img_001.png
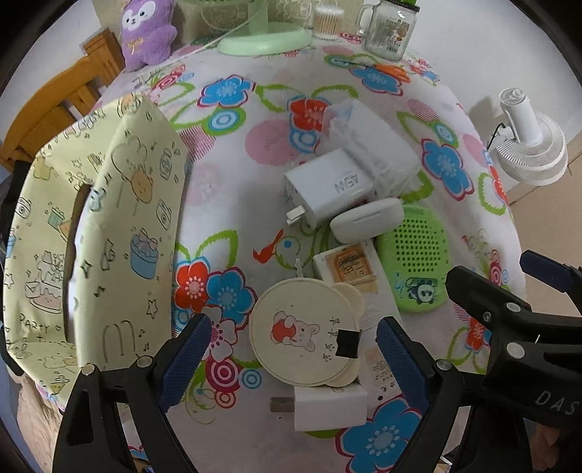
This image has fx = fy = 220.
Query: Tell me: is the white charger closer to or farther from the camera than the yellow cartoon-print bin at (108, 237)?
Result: Farther.
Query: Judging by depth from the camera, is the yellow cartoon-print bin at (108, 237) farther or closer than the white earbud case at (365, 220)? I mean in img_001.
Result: Closer.
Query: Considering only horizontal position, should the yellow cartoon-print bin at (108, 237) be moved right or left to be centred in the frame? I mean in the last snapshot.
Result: Right.
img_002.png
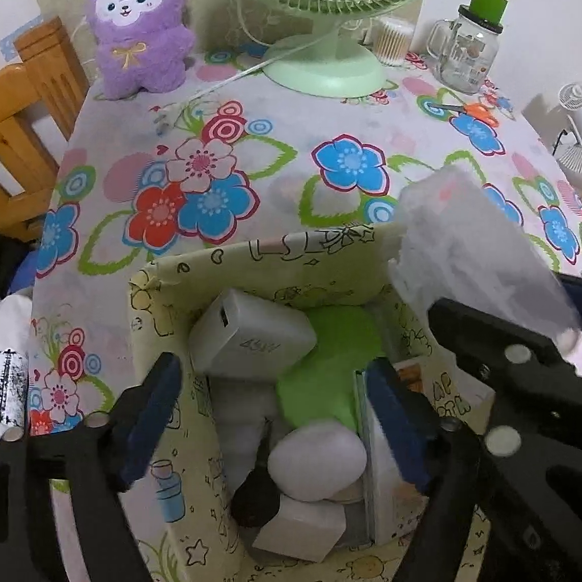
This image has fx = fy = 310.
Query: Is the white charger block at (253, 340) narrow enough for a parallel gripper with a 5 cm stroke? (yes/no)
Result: No.
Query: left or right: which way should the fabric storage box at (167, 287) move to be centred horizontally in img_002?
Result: Right.
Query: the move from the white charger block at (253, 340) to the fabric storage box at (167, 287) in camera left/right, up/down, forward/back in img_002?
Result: Left by 4.0 cm, up by 2.7 cm, back by 1.2 cm.
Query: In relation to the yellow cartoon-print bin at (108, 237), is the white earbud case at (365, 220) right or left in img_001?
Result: Right.
